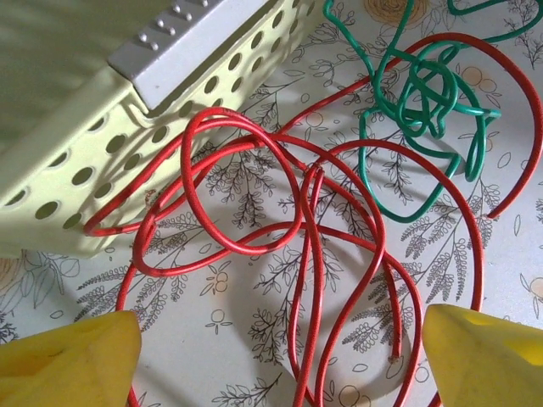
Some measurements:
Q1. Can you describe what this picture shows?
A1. A loosely looped red cord and a tangled green cord lie beside a pale basket with holes in its side, with yellow gripper fingers at the lower edges.

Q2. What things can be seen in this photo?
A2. Red cord, green cord, pale yellow-green basket, yellow gripper fingers

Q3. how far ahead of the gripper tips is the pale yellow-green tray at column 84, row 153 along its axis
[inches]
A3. About 0.8 inches

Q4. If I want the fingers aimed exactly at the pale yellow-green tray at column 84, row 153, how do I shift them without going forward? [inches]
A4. Left: 2.2 inches, then up: 1.7 inches

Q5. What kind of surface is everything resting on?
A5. A white surface with a botanical print

